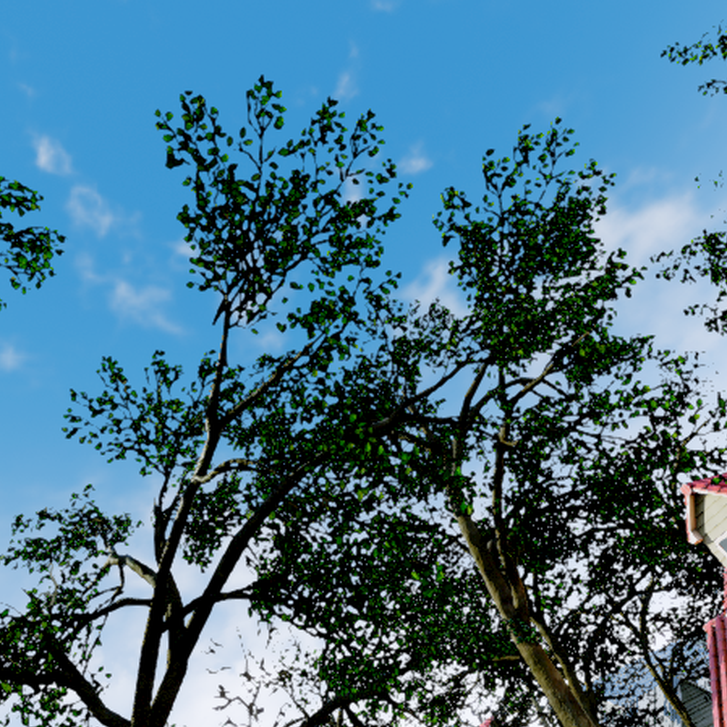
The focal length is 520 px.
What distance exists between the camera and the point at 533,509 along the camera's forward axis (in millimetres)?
27529

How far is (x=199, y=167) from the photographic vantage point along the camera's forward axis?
5730 mm

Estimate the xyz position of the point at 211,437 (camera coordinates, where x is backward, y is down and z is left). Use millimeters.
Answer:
(-7077, 968, 2051)

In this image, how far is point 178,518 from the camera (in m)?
7.39

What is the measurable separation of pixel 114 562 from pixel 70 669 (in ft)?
9.13

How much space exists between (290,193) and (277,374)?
90.3 inches

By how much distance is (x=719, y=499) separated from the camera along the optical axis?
15.9 metres

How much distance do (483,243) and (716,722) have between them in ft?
58.9

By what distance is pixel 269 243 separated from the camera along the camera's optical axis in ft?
21.3

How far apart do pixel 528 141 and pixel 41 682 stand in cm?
1913

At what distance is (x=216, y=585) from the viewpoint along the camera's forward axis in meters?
8.31

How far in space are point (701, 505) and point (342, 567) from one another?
13.7 meters

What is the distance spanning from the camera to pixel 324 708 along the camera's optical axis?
8905mm

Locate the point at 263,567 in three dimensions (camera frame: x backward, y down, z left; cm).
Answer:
(-1157, 435, 218)

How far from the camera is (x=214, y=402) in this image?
7.03 meters

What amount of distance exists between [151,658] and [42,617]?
6.54 feet

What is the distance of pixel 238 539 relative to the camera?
8546 millimetres

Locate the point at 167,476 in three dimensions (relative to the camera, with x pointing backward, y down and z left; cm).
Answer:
(-989, 207, 367)
